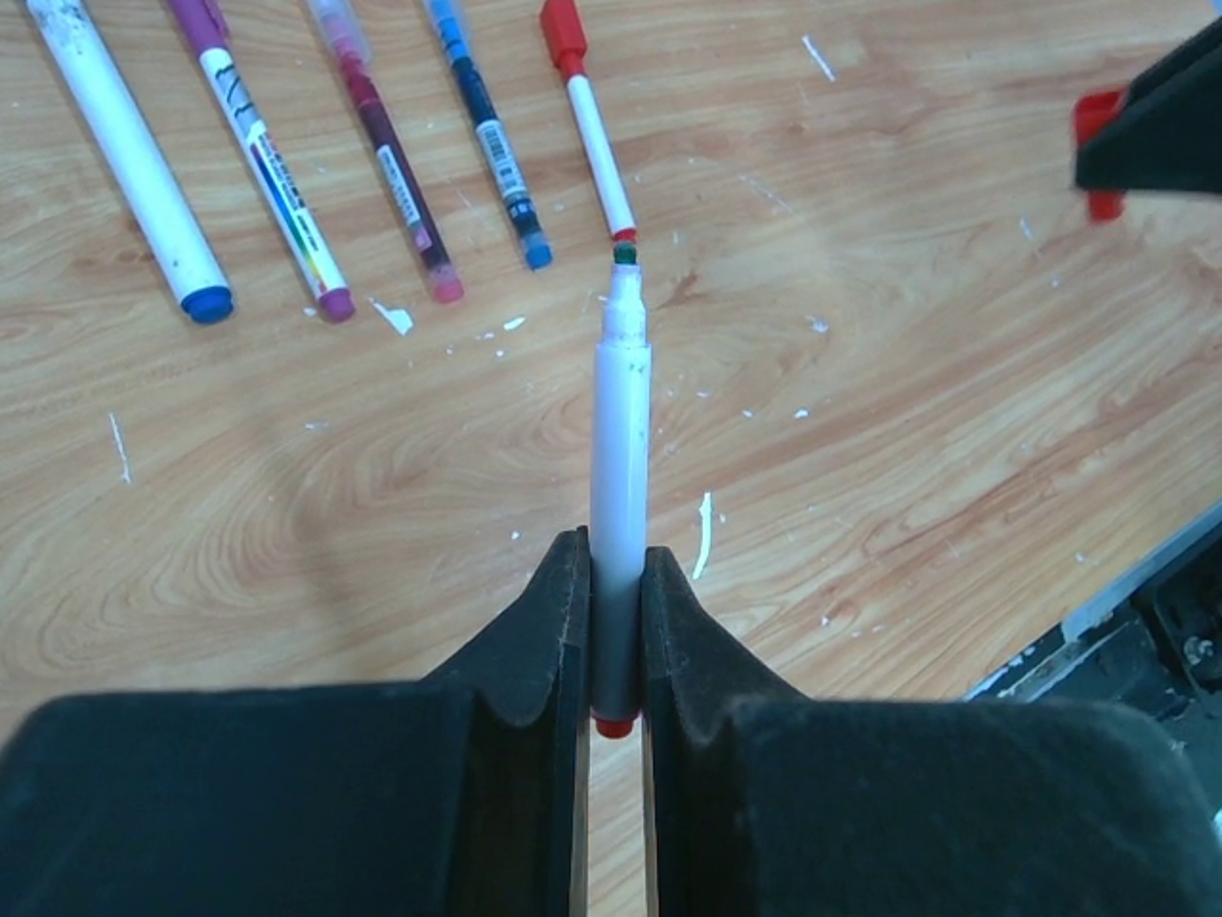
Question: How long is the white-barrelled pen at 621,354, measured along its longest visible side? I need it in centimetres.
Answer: 7.7

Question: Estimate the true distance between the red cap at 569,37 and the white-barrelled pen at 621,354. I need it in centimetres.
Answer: 24.3

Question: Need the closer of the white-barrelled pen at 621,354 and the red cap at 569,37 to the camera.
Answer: white-barrelled pen

